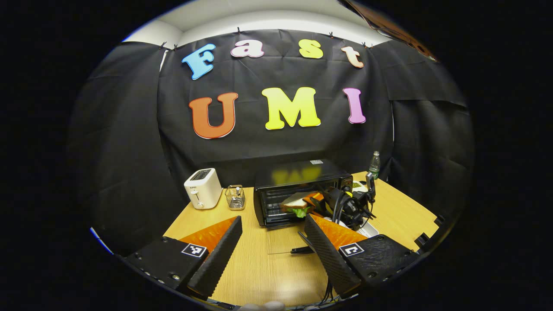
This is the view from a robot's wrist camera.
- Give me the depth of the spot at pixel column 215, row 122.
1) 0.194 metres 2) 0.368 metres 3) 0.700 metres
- 3)
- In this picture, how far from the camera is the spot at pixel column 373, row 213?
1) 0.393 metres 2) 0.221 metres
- 1)
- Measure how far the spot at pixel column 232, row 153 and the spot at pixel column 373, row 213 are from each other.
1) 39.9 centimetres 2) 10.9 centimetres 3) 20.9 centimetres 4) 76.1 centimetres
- 4)
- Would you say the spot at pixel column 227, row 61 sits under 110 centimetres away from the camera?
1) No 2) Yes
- 2)
